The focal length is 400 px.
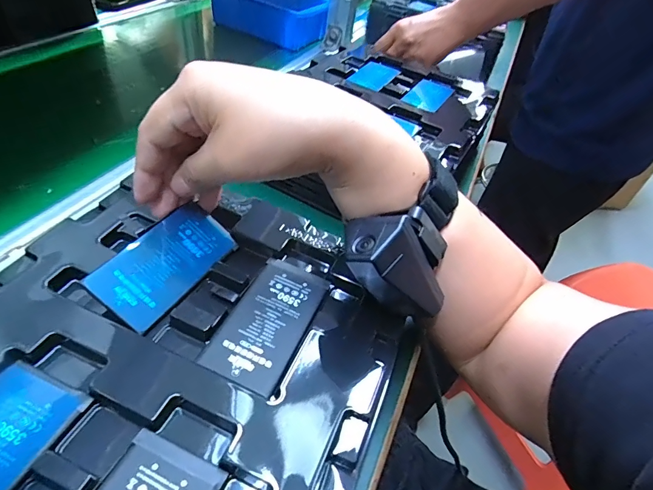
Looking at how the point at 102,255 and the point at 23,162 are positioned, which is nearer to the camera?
the point at 102,255

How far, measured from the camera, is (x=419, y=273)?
0.687 ft

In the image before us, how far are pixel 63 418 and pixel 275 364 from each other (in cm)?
9.9

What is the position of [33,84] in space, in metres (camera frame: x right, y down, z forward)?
(-0.455, -0.249, 0.616)

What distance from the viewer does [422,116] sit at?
43.2 centimetres

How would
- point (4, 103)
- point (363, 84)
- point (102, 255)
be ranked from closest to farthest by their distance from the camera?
point (102, 255), point (363, 84), point (4, 103)

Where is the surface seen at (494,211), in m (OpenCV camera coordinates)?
(0.284, -0.057, 0.670)

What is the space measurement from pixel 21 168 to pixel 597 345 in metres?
0.771

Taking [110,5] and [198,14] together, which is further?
[198,14]

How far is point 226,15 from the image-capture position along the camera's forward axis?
721 millimetres

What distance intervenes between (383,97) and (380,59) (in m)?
0.115

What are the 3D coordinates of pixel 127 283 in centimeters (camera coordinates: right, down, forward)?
(-11.3, 2.2, 22.4)

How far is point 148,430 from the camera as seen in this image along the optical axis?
7.16 inches

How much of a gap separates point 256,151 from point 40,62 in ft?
2.064

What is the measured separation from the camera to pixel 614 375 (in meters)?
0.177

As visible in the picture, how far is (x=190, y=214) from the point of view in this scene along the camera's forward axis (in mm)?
262

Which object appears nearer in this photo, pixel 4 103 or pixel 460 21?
pixel 460 21

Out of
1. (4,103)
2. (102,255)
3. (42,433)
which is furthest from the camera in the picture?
(4,103)

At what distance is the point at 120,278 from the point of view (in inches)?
8.80

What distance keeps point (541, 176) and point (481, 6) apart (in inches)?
9.75

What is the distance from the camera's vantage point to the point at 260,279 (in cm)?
25.2

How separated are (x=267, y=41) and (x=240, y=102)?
2.019 feet

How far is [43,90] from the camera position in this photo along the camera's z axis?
62.9cm
